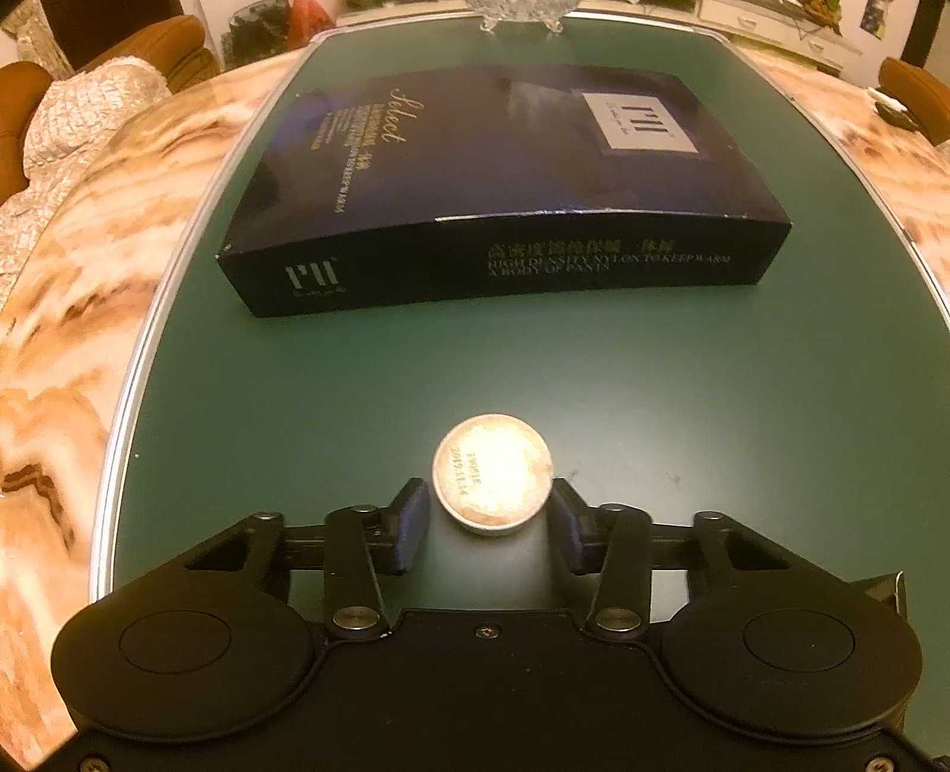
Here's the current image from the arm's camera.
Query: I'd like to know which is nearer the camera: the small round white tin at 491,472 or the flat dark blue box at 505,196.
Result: the small round white tin
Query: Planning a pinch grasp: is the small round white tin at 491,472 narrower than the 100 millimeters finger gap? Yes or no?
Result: yes
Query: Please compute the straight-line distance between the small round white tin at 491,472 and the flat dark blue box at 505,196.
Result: 112 millimeters
